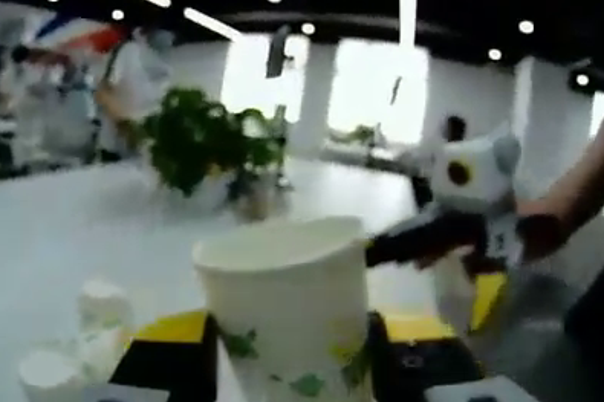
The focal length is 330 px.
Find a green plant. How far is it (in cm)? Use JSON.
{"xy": [196, 141], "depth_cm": 69.3}
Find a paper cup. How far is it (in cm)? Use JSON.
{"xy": [285, 286], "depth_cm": 8.0}
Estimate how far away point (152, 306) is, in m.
0.391
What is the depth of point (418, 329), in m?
0.085
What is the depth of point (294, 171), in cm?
157.0
